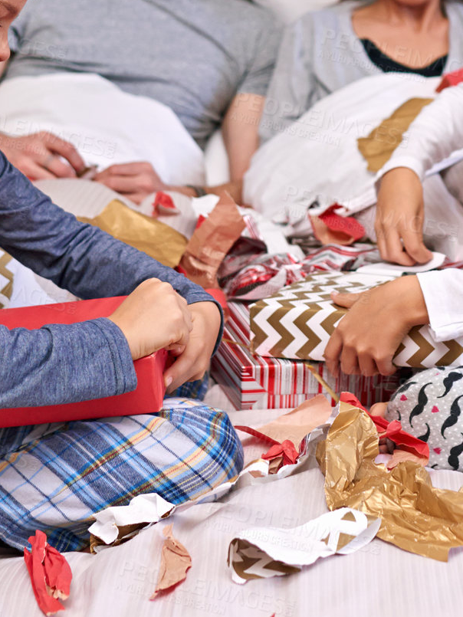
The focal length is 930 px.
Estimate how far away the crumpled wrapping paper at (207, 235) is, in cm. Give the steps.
Opposite edges: (232, 199), (194, 282)
Real size ≈ 12.3 cm
Size in the image = √((232 − 194)² + (282 − 199)²) = 91 px
Distance = focal length × real size ÷ size in the image = 930 × 12.3 ÷ 91 = 125.7 cm
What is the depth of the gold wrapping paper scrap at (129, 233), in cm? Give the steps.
Opposite edges: (80, 217), (174, 266)
Real size ≈ 14.8 cm
Size in the image = √((174 − 80)² + (266 − 217)²) = 106 px
Distance = focal length × real size ÷ size in the image = 930 × 14.8 ÷ 106 = 129.8 cm
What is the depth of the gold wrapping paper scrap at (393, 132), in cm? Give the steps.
Opposite edges: (429, 98), (367, 169)
Real size ≈ 15.3 cm
Size in the image = √((429 − 367)² + (169 − 98)²) = 94 px
Distance = focal length × real size ÷ size in the image = 930 × 15.3 ÷ 94 = 151.4 cm
